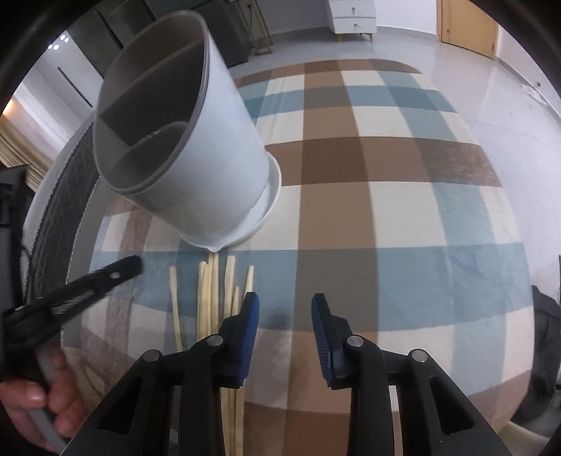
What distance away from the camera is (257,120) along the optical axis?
25.6 cm

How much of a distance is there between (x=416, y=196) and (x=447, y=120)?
5.96 inches

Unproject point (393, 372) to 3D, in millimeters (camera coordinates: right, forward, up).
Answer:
(39, 60, -46)

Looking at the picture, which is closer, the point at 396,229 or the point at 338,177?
the point at 396,229

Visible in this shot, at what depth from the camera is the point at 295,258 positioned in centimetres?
17.1

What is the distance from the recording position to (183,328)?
17.2 centimetres

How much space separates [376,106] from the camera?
0.717ft

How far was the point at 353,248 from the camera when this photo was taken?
162 mm

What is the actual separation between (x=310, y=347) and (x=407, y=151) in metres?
0.206

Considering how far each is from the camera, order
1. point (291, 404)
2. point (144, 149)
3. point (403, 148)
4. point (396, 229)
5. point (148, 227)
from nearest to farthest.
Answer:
1. point (144, 149)
2. point (291, 404)
3. point (396, 229)
4. point (403, 148)
5. point (148, 227)

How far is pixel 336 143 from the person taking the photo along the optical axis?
20.7cm

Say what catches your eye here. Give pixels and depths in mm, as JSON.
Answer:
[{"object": "divided holder", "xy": [196, 140], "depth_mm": 94}, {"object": "checked cloth", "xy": [386, 175], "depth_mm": 179}]

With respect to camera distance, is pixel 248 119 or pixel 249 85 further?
pixel 249 85

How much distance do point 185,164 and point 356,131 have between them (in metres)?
0.189

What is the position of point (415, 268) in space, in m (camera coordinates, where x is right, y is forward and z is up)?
(0.099, 0.144, -0.019)

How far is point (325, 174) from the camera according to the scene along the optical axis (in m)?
0.195

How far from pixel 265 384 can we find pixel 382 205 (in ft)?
0.565

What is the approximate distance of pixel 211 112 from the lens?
92mm
